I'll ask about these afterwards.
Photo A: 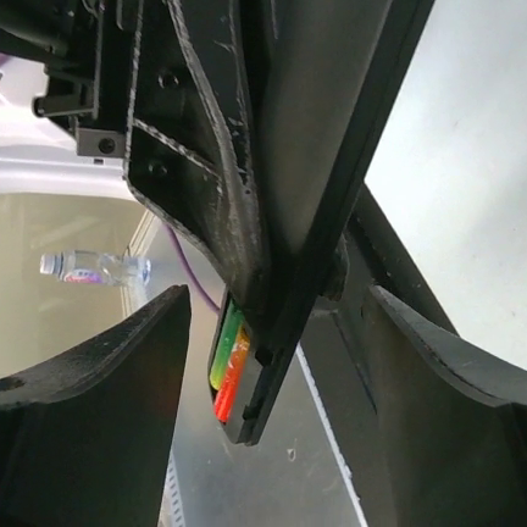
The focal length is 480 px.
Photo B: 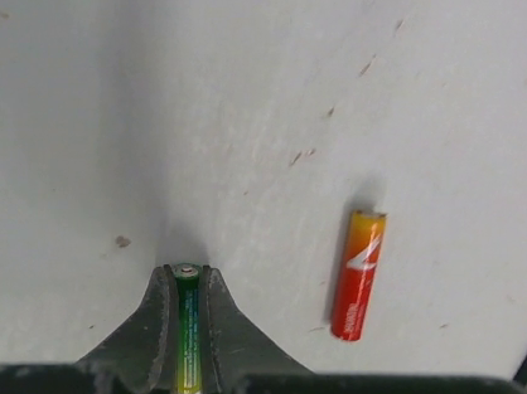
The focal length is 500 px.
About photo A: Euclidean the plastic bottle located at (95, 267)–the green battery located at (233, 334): 28.9 in
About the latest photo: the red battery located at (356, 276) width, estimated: 0.4 in
